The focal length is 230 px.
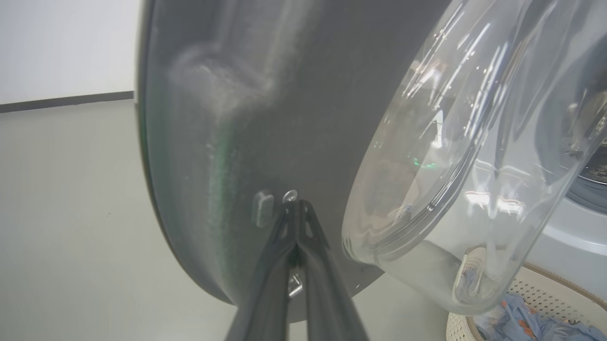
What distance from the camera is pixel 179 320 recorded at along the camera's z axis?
0.483 m

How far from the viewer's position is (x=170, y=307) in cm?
50.0

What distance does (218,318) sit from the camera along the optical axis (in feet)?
1.579
